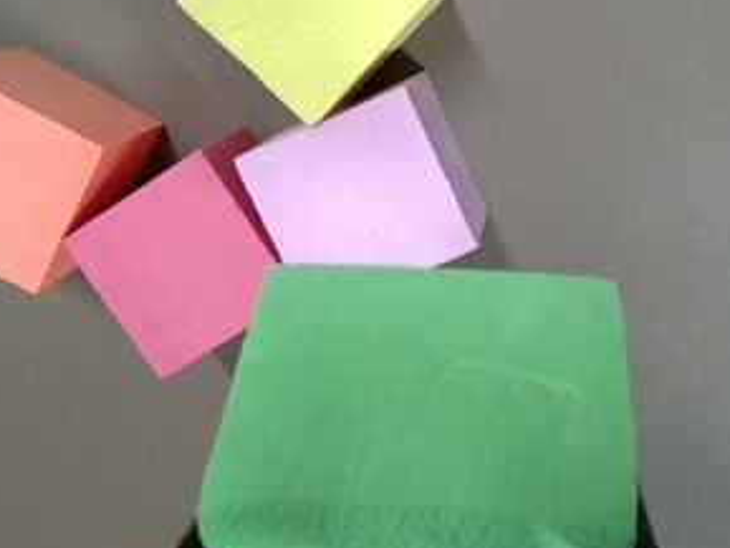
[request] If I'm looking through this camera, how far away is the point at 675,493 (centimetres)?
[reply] 40.2
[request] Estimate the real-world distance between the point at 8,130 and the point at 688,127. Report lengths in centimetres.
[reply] 24.2
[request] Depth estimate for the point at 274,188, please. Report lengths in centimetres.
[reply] 33.2
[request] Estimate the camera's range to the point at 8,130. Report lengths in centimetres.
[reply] 34.1
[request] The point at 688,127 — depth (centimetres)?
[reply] 35.9
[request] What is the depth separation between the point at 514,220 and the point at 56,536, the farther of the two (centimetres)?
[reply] 7.2
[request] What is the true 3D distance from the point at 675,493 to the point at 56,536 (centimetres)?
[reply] 26.5
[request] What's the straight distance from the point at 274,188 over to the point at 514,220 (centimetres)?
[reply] 10.2
